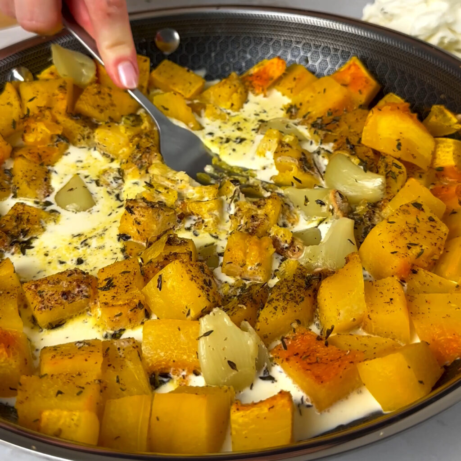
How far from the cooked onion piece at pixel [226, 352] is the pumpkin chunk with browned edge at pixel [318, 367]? 0.039m
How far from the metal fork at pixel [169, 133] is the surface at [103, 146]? 0.039m
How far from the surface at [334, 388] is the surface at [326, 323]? 0.036m
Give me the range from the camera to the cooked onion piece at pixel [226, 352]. 0.340m
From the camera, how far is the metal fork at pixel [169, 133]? 0.467m
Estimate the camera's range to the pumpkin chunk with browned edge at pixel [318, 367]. 0.335m
